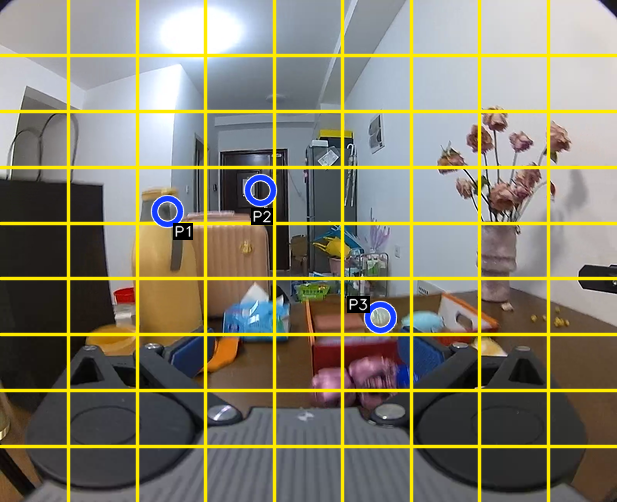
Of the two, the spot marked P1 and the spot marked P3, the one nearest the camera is the spot marked P1.
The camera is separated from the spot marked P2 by 488.9 centimeters.
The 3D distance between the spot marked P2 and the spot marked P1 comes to 456.9 centimeters.
